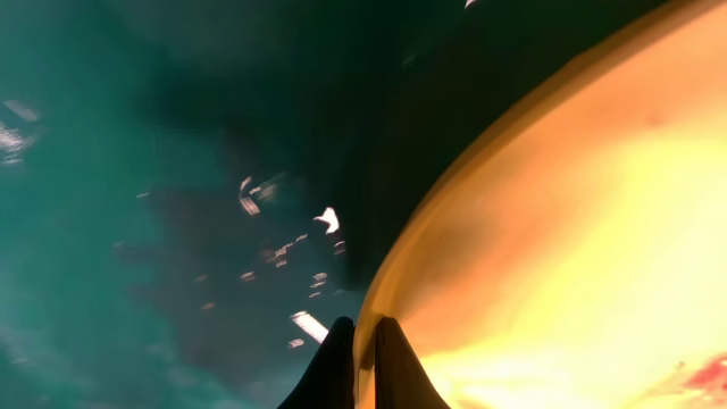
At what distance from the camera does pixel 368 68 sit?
7.3 cm

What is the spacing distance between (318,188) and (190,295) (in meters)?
0.059

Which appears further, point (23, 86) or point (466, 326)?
point (466, 326)

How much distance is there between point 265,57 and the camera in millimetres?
73

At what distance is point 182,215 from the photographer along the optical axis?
0.096 meters

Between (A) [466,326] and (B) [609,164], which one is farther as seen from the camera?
(A) [466,326]

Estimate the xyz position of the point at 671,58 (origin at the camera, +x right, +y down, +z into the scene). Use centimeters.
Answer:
(5.8, -2.8, 6.9)

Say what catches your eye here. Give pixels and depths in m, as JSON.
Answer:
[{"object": "wet tray", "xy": [114, 170], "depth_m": 0.090}]

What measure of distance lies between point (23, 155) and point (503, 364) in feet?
0.461

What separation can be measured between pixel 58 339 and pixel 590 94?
178 mm

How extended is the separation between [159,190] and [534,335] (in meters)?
0.110

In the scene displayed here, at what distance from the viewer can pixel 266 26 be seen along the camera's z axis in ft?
0.229

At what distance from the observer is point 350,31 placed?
6.9 centimetres

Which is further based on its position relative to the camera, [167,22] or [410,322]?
[410,322]

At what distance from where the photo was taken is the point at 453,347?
0.352 ft

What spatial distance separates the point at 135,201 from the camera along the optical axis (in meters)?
0.094

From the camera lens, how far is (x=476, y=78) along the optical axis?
0.235 ft

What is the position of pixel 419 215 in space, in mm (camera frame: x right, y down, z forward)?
(13, 2, 90)
